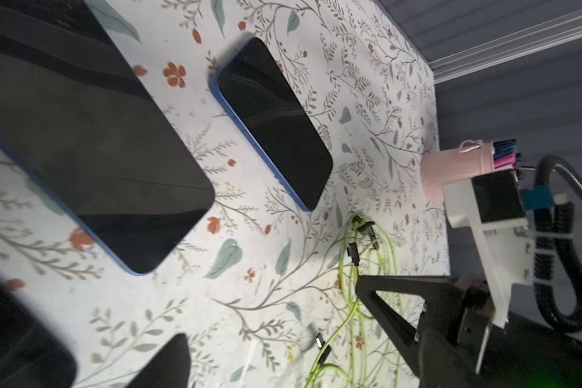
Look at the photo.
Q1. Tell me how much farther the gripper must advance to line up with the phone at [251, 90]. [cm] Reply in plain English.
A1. The along-axis distance from the fingertips to the phone at [251, 90] works out to 18.3cm.

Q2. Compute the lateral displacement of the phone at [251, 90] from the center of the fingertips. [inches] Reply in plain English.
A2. The arm's lateral step to align the jaws with the phone at [251, 90] is 1.6in to the left.

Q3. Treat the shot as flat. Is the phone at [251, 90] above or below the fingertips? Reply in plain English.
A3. In the shot, the phone at [251, 90] is above the fingertips.

